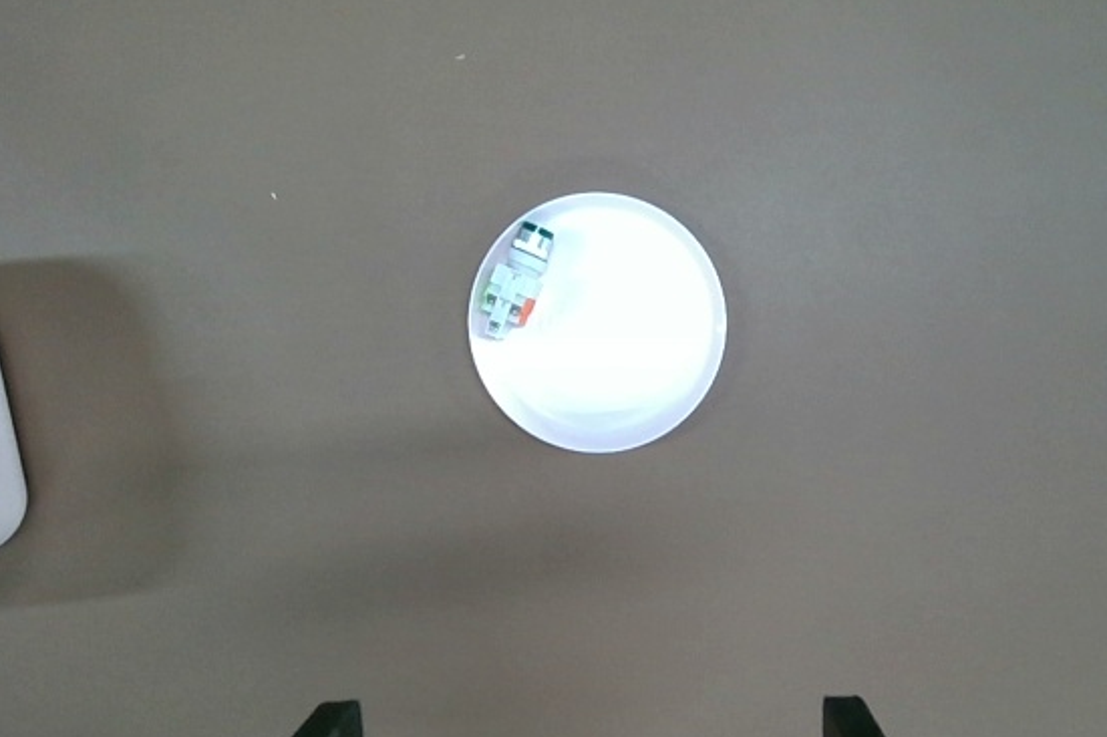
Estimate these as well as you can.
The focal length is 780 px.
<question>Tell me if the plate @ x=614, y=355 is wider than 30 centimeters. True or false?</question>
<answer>false</answer>
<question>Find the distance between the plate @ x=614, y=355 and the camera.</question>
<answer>approx. 57.6 centimeters</answer>
